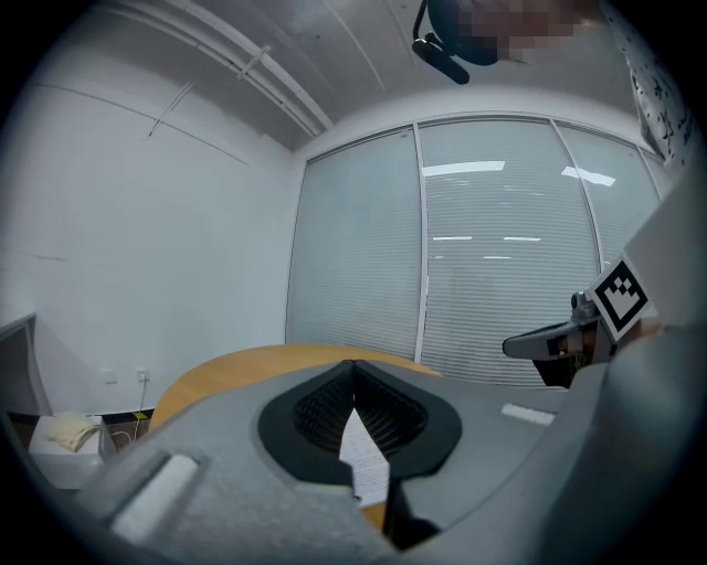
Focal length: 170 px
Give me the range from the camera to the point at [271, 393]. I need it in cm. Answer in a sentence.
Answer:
I'd estimate 6.3 centimeters.
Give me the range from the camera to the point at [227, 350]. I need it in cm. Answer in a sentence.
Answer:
I'd estimate 109.2 centimeters.
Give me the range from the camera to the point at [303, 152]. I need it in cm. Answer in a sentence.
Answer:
I'd estimate 166.5 centimeters.
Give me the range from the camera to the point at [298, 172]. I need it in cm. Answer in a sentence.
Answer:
I'd estimate 161.6 centimeters.
